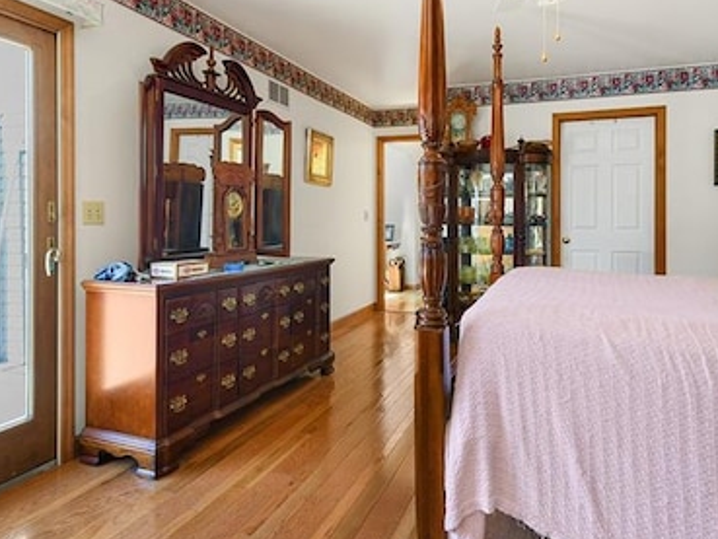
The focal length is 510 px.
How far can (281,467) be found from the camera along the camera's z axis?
92.0 inches

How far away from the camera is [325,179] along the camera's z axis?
4504 mm

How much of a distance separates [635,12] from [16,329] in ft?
11.9

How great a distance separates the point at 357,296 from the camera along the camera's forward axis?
5245 millimetres

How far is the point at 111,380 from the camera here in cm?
241

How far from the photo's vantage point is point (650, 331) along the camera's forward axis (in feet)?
4.31

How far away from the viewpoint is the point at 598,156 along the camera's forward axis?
440 cm

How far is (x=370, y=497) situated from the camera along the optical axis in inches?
81.5

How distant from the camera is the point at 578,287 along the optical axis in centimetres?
207

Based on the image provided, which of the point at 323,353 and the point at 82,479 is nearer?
the point at 82,479

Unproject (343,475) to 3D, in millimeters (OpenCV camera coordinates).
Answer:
(-54, 862, 2244)

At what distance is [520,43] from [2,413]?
367cm

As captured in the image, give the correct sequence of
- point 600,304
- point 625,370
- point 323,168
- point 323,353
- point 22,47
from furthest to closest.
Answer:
point 323,168 > point 323,353 > point 22,47 > point 600,304 > point 625,370

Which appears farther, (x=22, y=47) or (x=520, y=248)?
(x=520, y=248)

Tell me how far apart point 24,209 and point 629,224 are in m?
4.34

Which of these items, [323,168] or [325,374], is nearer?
[325,374]

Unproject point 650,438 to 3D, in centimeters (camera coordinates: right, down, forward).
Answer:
(72, 41, 124)

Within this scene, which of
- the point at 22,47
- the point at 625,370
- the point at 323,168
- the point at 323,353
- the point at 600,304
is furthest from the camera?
the point at 323,168

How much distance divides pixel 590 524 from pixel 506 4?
2.66 metres

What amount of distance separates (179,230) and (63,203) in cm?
59

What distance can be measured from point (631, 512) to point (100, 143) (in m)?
2.57

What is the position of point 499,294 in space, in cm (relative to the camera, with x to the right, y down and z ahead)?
(52, 9, 186)

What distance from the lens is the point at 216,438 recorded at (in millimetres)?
2656
